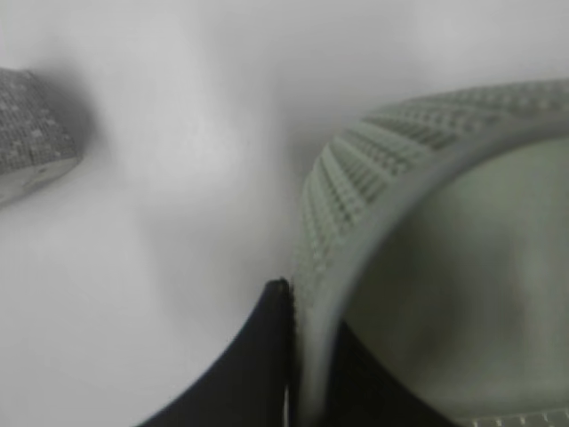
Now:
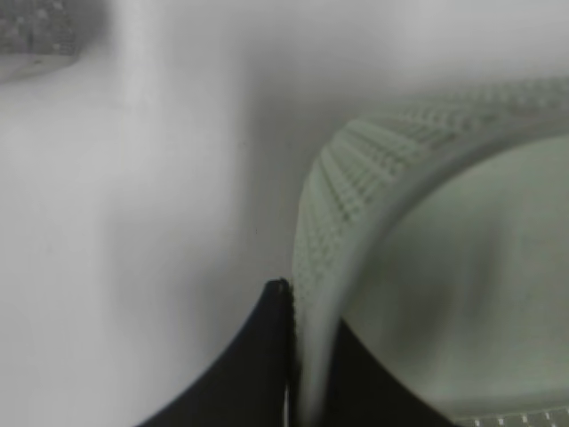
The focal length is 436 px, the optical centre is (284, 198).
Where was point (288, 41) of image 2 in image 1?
[244, 82]
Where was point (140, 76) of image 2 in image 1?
[134, 154]
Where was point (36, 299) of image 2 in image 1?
[109, 368]
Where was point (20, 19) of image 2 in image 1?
[17, 142]
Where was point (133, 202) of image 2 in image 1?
[162, 260]
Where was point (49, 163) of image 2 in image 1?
[86, 248]
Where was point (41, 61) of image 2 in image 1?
[47, 169]
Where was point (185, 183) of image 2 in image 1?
[199, 231]
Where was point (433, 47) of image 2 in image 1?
[373, 41]
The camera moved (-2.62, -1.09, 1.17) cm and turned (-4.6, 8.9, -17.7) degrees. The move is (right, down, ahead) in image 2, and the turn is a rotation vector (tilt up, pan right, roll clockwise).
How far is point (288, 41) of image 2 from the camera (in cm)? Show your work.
Same point in image 1: (244, 82)
Lens distortion: small
Without the rotation = (244, 82) rotated by (4.6, -8.9, 17.7) degrees = (218, 24)
Disparity in x = 218 - 288 = -70 px
Pixels from centre = 218 - 284 = -66 px
Depth = (focal length * move right - pixels from centre * move ahead) / disparity = (436 * (-2.62) - (-66) * 1.17) / (-70) = (-1142.32 - (-77.22)) / (-70) = -1065.1 / (-70) = 15.2 cm
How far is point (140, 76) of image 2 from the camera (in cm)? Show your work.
Same point in image 1: (134, 154)
Lens distortion: small
Without the rotation = (134, 154) rotated by (4.6, -8.9, 17.7) degrees = (80, 56)
Disparity in x = 80 - 140 = -60 px
Pixels from centre = 80 - 284 = -204 px
Depth = (focal length * move right - pixels from centre * move ahead) / disparity = (436 * (-2.62) - (-204) * 1.17) / (-60) = (-1142.32 - (-238.68)) / (-60) = -903.64 / (-60) = 15.1 cm
